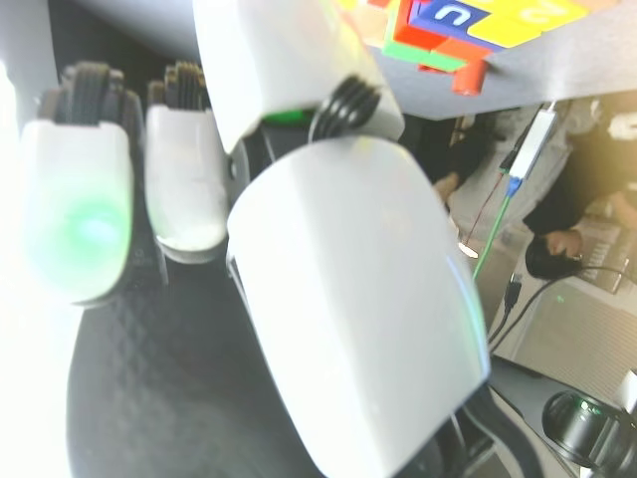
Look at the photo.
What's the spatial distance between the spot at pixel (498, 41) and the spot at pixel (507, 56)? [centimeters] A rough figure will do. around 14 centimeters
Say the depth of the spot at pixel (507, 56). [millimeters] around 278 millimeters
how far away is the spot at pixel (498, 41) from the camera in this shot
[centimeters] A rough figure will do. around 18 centimeters
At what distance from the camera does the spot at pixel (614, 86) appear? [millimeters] around 279 millimeters
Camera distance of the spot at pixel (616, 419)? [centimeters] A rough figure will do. around 37 centimeters
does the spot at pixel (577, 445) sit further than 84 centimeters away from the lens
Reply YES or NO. NO
